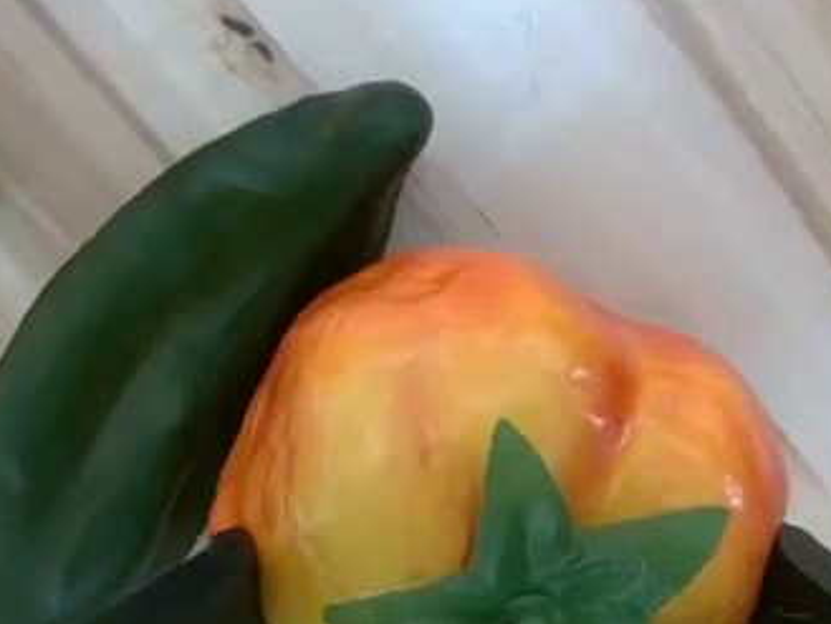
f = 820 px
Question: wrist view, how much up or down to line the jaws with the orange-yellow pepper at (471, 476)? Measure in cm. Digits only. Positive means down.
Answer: -2.0

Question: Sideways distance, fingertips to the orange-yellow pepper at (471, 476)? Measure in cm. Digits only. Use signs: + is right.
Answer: -0.7

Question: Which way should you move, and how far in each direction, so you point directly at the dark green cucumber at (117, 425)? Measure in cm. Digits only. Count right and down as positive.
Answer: (-6.1, -1.1)

